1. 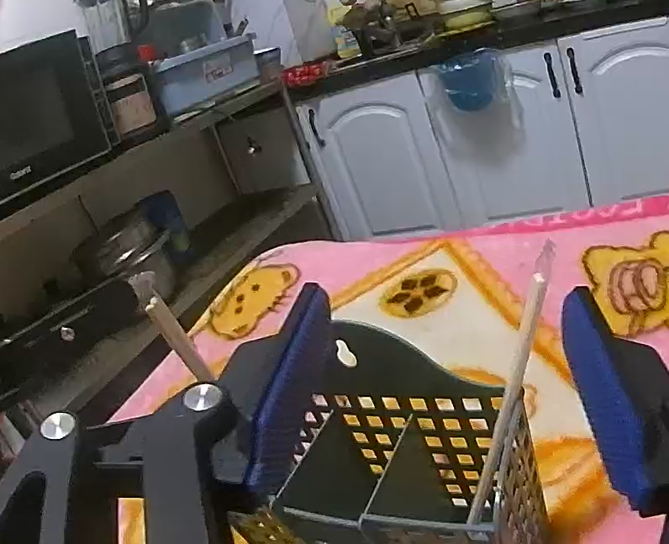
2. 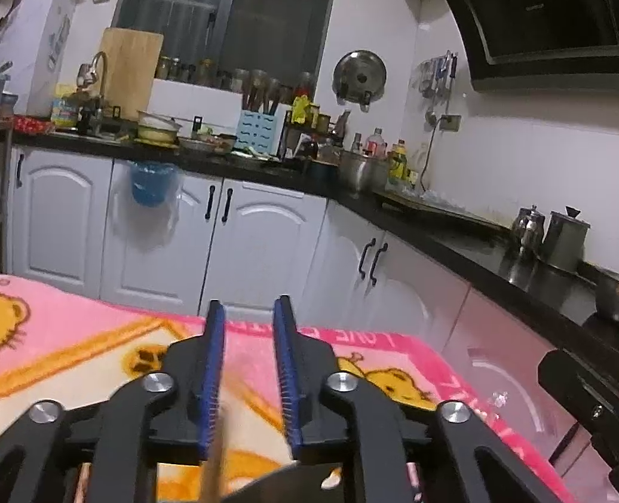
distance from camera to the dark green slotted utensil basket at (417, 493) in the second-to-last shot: 10.1 in
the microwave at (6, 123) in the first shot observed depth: 31.7 in
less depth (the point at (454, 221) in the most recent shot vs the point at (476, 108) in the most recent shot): the point at (454, 221) in the most recent shot
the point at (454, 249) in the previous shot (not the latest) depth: 24.6 in
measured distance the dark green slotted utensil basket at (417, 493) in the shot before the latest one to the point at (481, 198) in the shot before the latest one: 53.4 in
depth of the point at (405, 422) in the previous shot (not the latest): 10.6 in
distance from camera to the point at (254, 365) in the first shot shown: 4.0 in
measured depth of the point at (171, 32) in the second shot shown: 64.6 in
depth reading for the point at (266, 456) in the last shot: 13.1 in
